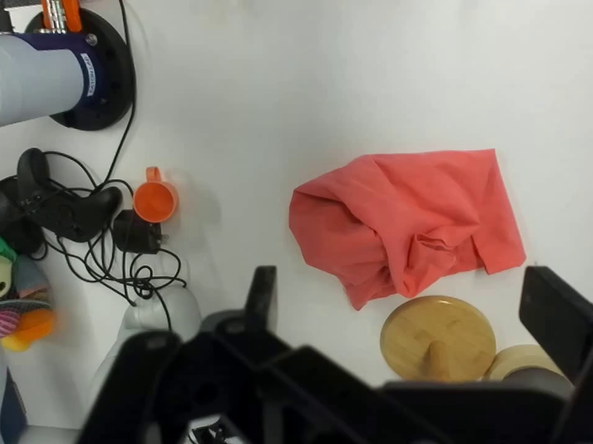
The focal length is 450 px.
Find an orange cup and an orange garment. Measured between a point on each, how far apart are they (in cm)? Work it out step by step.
Orange cup: at (154, 201), depth ≈ 64.7 cm
Orange garment: at (401, 209), depth ≈ 51.6 cm
Difference in the image plane ≈ 32.5 cm
Depth difference = 64.7 - 51.6 = 13.1 cm
Straight-line distance = √(difference in the image plane² + depth difference²) = √(32.5² + 13.1²) = 35.0 cm
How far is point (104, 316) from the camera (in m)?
0.805
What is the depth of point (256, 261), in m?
0.699
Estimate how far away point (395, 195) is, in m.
0.524
